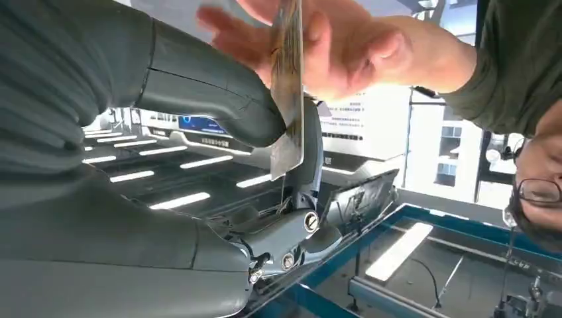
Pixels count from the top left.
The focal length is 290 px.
<question>how far away is the point at (349,147) from the camera in this shot</question>
<answer>6.02 m</answer>
<question>Find the distance between the point at (367,120) and the camera.</question>
<answer>5.69 m</answer>
<question>For this image, is the point at (376,151) less than 10 m away from the camera? (yes/no)</question>
<answer>yes</answer>
<question>How far back from the lens is the point at (335,133)?</question>
<answer>6.16 m</answer>
